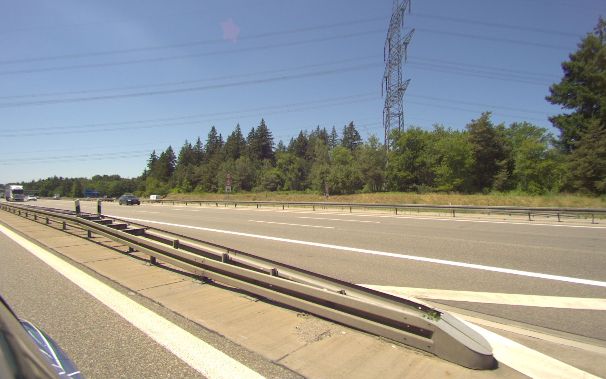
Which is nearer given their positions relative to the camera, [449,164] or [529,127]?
[449,164]

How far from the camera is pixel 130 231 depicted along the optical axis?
923cm

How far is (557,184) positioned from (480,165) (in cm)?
1238

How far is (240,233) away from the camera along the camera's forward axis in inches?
471

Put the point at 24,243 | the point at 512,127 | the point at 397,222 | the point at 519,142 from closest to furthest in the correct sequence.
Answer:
the point at 24,243
the point at 397,222
the point at 519,142
the point at 512,127

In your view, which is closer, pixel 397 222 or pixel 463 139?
pixel 397 222

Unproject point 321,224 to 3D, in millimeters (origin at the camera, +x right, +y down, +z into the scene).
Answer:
(1144, 1708, 15500)

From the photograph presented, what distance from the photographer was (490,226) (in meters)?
13.8

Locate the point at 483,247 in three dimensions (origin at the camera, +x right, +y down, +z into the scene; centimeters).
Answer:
(499, 154, 847)

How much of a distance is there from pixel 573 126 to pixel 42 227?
6462 cm

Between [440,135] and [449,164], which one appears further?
[440,135]

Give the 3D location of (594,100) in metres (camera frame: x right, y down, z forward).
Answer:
(44.42, -12.73, 47.22)

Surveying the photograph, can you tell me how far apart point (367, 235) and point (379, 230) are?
6.13 ft

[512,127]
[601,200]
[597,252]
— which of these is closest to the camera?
[597,252]

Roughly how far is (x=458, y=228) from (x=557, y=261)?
6632 millimetres

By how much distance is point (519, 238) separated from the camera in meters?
10.2

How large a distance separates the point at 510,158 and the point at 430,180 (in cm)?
1476

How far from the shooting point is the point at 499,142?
5993cm

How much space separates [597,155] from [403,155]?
1175 inches

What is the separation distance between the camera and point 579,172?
46.0 metres

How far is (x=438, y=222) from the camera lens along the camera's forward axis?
16.3 m

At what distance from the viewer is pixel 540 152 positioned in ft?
159

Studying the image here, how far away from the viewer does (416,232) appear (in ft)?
38.5
